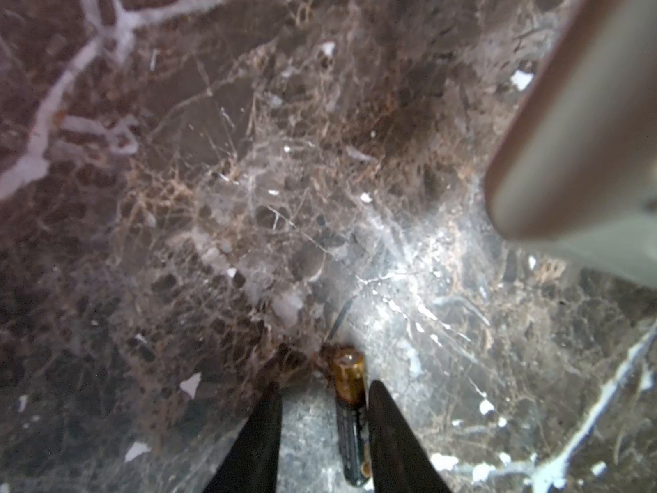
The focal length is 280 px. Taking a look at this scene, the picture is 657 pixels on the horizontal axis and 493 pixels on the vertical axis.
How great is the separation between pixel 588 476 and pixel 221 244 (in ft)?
0.59

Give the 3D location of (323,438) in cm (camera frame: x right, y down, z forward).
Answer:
(-0.2, 6.6, 10.4)

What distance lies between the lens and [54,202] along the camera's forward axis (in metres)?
0.08

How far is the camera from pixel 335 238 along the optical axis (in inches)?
3.70

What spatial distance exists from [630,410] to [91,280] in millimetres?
216

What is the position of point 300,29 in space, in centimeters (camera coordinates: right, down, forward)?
(-0.9, -6.2, 8.3)

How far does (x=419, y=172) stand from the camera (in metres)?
0.10

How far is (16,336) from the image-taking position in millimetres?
83

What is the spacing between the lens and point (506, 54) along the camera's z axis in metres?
0.09

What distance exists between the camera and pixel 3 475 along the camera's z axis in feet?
0.29

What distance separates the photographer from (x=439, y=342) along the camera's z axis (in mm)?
106

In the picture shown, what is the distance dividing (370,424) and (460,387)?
0.04 m

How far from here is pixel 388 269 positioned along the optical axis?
9.8 cm

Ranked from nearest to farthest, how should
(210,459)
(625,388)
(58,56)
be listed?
(58,56)
(210,459)
(625,388)

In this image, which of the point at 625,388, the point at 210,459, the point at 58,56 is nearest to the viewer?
the point at 58,56

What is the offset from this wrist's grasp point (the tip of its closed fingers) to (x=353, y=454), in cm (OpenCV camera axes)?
(1.1, 2.0, 0.4)

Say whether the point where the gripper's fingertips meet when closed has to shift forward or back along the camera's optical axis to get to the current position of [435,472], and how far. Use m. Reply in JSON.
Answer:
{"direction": "back", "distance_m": 0.034}

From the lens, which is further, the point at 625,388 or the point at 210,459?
the point at 625,388

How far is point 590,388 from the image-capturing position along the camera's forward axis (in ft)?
0.39

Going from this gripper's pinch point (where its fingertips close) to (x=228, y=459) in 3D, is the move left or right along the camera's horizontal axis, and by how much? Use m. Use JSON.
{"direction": "left", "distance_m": 0.020}

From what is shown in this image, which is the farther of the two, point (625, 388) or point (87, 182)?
point (625, 388)

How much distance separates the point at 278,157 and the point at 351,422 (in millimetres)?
87

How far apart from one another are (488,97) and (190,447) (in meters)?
0.15

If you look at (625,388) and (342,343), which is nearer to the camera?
(342,343)

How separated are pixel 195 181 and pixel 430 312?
0.299 ft

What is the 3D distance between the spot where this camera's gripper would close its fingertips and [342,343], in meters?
0.02

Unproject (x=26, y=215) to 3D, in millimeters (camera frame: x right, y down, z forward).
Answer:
(-88, -8, 79)
